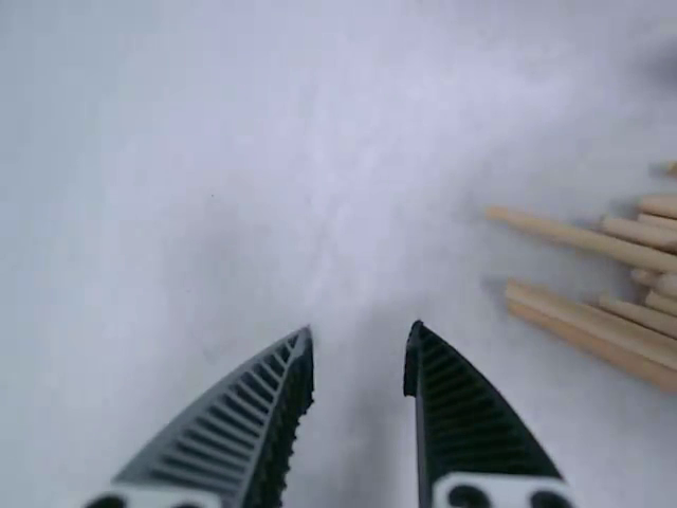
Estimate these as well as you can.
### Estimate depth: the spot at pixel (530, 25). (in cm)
~17.7 cm.

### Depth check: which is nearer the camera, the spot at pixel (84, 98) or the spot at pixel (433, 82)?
The spot at pixel (433, 82).

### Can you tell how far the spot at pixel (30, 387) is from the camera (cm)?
~19.4 cm.

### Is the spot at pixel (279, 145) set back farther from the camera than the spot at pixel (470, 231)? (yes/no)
Yes.

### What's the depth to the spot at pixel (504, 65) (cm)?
~17.5 cm.

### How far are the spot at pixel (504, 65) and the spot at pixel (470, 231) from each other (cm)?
~6.6 cm.

